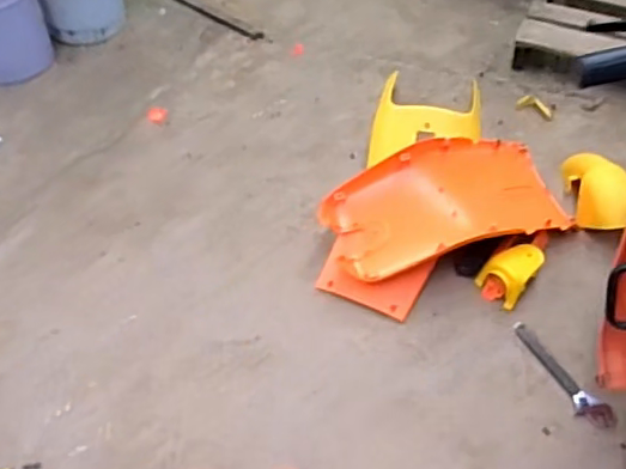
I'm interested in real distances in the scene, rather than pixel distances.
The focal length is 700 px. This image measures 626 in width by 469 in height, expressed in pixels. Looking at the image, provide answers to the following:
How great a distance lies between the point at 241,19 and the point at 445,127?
100.2 cm

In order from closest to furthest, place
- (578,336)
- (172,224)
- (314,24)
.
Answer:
1. (578,336)
2. (172,224)
3. (314,24)

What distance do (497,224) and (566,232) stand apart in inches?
11.30

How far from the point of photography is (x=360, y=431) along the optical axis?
145.8 cm

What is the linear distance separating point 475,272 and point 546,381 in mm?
325

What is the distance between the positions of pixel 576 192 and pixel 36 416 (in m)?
1.420

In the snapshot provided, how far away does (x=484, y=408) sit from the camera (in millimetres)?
1464

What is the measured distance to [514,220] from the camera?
1641 millimetres

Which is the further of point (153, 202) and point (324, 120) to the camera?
point (324, 120)

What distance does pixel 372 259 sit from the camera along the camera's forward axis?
5.478 feet

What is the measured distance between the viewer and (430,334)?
1.602 meters

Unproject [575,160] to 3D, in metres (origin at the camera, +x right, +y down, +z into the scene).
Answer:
(0.713, -0.201, 1.855)

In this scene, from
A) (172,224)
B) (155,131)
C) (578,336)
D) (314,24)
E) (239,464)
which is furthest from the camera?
(314,24)

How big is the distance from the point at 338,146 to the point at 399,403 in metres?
0.837

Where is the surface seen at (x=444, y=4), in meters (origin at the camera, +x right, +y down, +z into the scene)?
(0.472, -0.827, 2.470)

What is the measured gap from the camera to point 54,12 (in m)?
2.249

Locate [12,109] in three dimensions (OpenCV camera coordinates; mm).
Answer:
(-898, -375, 2137)

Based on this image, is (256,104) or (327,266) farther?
(256,104)

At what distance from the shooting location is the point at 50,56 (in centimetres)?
230.1

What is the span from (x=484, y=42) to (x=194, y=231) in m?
1.234

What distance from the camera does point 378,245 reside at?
1.686 metres

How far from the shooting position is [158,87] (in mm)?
2223

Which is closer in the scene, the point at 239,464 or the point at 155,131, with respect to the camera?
the point at 239,464
